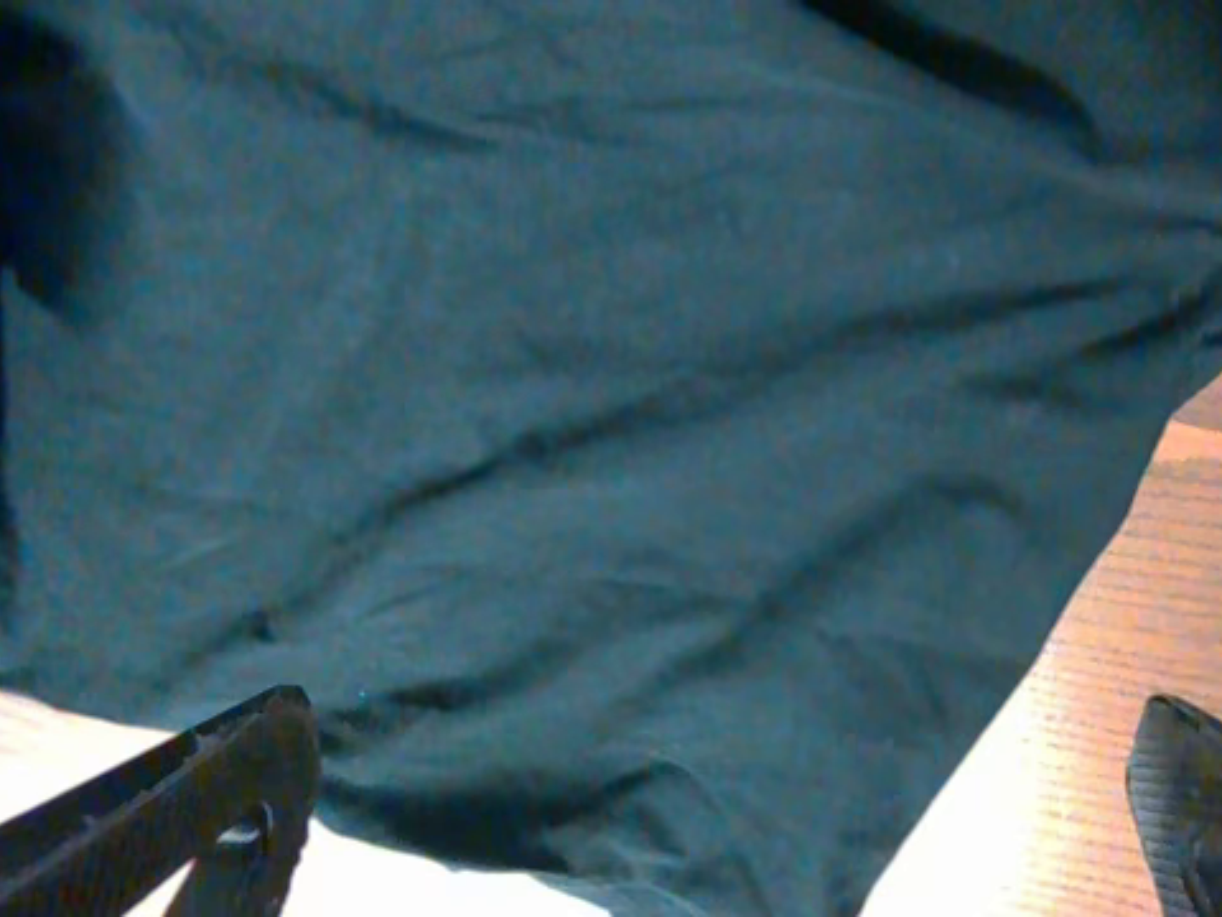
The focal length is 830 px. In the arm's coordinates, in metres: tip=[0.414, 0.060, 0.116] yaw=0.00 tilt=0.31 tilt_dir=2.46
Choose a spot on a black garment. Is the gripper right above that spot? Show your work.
Black garment: pixel (609, 345)
Where the gripper would land: (845, 480)
Offset right in the picture: about -0.064 m
Offset up in the picture: about 0.033 m
Picture right, in the arm's axes = (cos(yaw), sin(yaw)) = (cos(0.00), sin(0.00)) = (1.000, 0.000)
Picture up, in the arm's axes = (-sin(yaw), cos(yaw)) = (0.000, 1.000)
Move = offset right * picture right + offset up * picture up = -0.064 * (1.000, 0.000) + 0.033 * (0.000, 1.000) = (-0.064, 0.033) m
Goal = tip + move = (0.414, 0.060) + (-0.064, 0.033) = (0.350, 0.093) m
Length of the move = sqrt((-0.064)^2 + 0.033^2) = 0.072 m
Lined up (within 0.02 m)? 0.072 >= 0.02, so no
